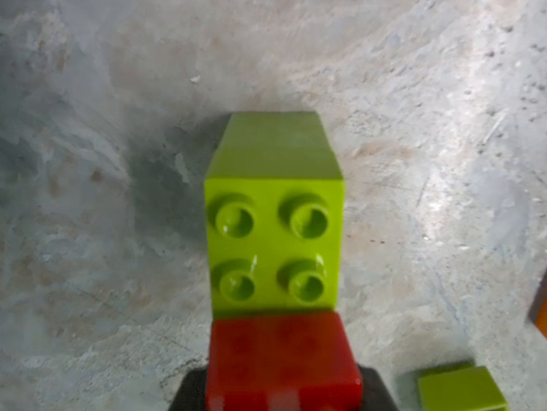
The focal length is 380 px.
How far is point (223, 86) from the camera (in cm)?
13.1
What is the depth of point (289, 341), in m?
0.08
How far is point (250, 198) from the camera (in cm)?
8.2
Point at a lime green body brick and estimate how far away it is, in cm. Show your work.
Position in the image: (276, 186)
Opposite edges: (206, 216), (343, 208)
Size in pixels = sqrt((343 - 206)**2 + (216 - 208)**2) = 137 px
Real size ~ 3.0 cm
Depth = focal length * real size / size in pixels = 380 * 3.0 / 137 = 8.3 cm
